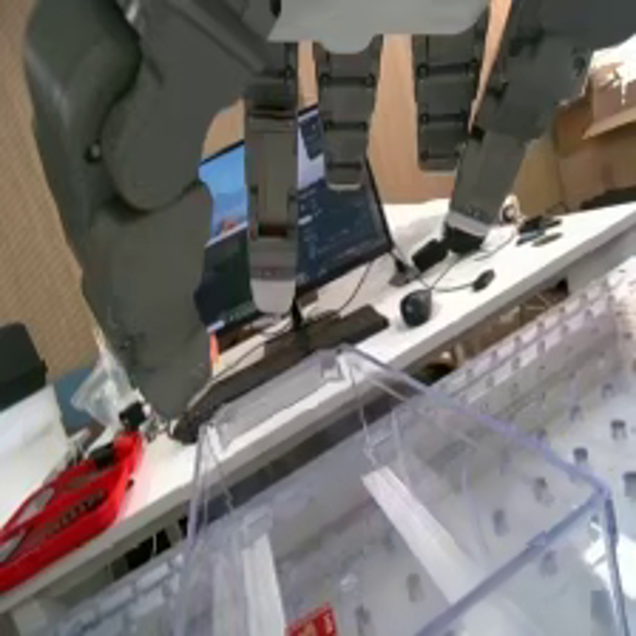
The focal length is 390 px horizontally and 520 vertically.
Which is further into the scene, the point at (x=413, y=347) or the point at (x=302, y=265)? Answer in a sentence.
That would be the point at (x=302, y=265).
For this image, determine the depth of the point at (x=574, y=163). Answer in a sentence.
The camera is 9.5ft from the point at (x=574, y=163).
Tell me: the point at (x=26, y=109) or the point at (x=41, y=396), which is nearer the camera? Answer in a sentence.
The point at (x=41, y=396) is nearer the lens.
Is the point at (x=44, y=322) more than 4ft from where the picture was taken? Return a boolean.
true
